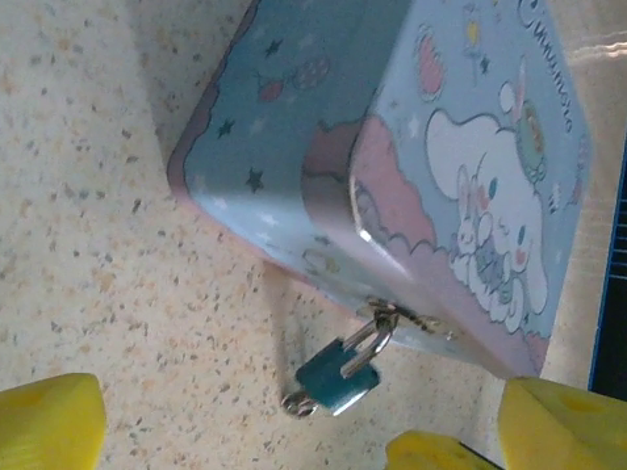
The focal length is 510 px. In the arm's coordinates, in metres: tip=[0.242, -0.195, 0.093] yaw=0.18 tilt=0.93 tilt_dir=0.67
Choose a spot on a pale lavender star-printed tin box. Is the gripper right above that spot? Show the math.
Pale lavender star-printed tin box: at (388, 133)
Spot straight below the gripper: (83, 317)
Offset right in the picture ≈ 0.040 m
Offset up in the picture ≈ 0.052 m
Picture right, in the arm's axes = (cos(yaw), sin(yaw)) = (cos(0.18), sin(0.18)) = (0.984, 0.179)
Picture up, in the arm's axes = (-sin(yaw), cos(yaw)) = (-0.179, 0.984)
Move = offset right × picture right + offset up × picture up = 0.040 × (0.984, 0.179) + 0.052 × (-0.179, 0.984) = (0.030, 0.058) m
Goal = tip + move = (0.242, -0.195) + (0.030, 0.058) = (0.272, -0.137) m
Length of the move = √(0.030² + 0.058²) = 0.065 m
Lined up (within 0.02 m)? 0.065 ≥ 0.02, so no
